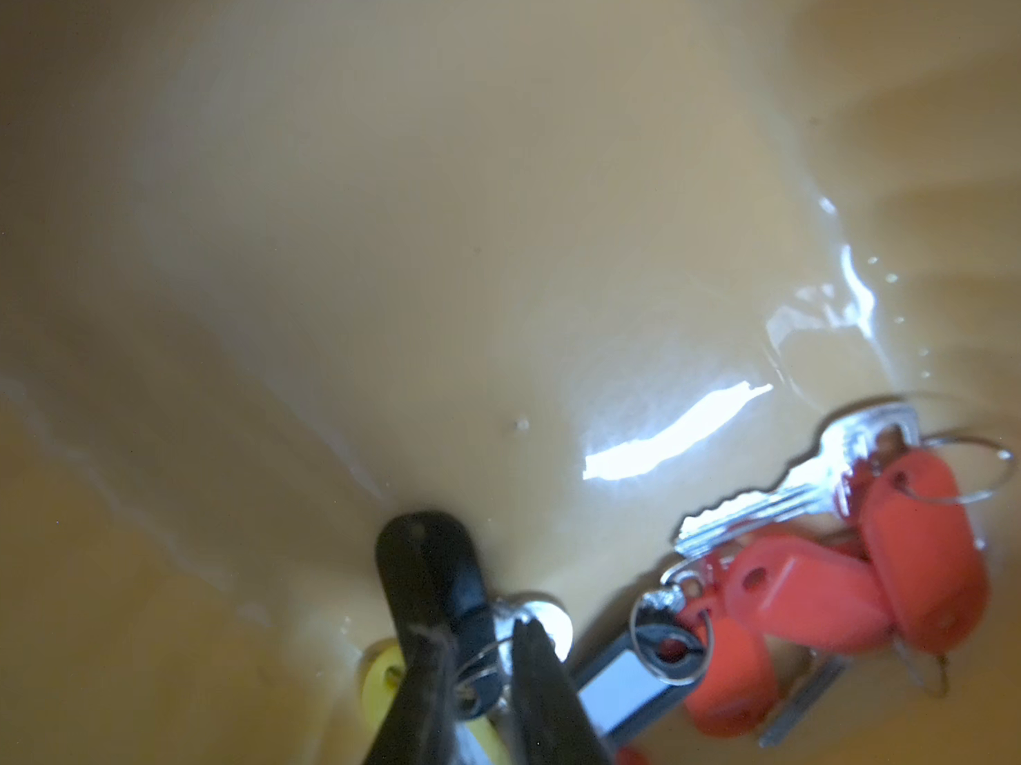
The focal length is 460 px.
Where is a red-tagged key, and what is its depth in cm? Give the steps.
Pixel: (926, 558)
Endpoints: (874, 570), (973, 535)
Apparent span = √((973 − 874)² + (570 − 535)²) = 105 px
Actual span ≈ 2.3 cm
Distance from the camera = focal length × actual span / apparent span = 460 × 2.3 / 105 = 10.1 cm
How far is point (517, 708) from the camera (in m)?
0.08
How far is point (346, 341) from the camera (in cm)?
8.7
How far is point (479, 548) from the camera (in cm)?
10.2
